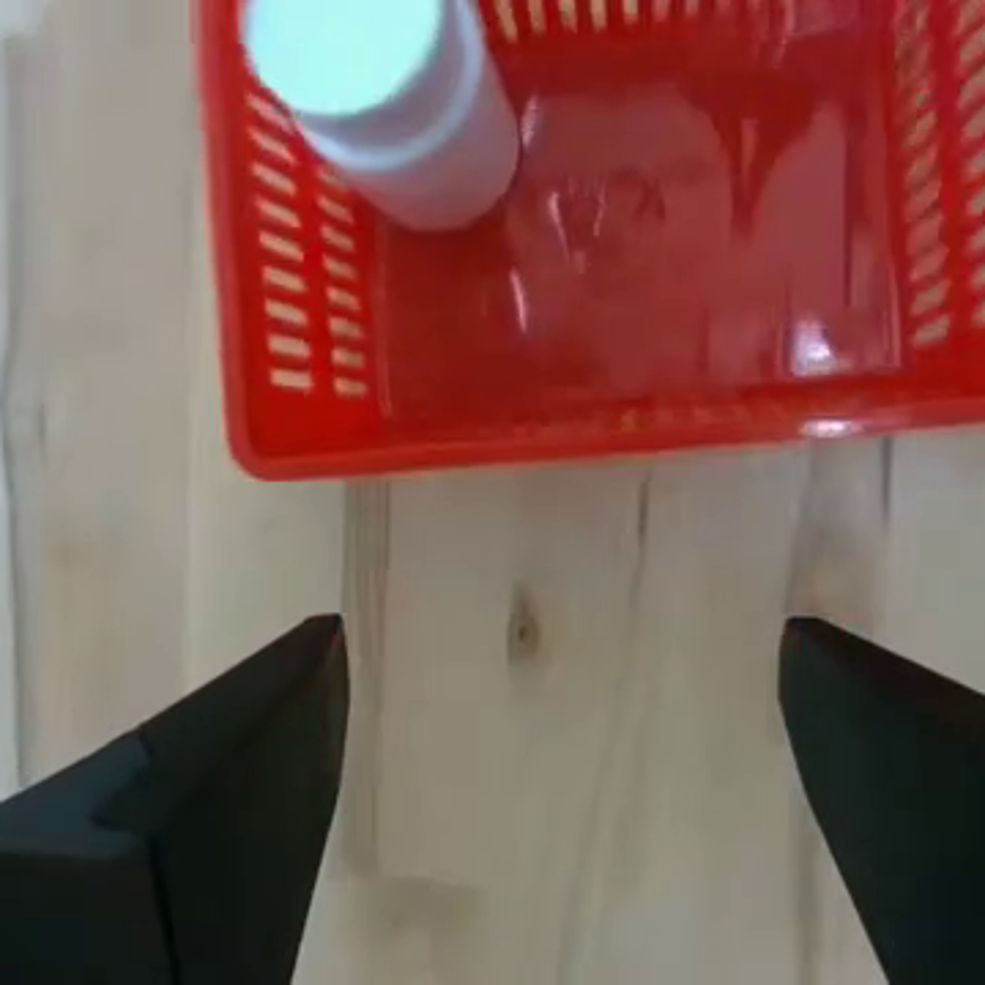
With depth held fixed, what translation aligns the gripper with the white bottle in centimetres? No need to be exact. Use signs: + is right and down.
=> [-3, -7]
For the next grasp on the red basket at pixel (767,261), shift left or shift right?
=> right
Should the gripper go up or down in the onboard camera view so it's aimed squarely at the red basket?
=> up
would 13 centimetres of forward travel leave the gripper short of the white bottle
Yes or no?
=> No
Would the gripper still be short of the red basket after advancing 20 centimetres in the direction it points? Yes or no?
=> No
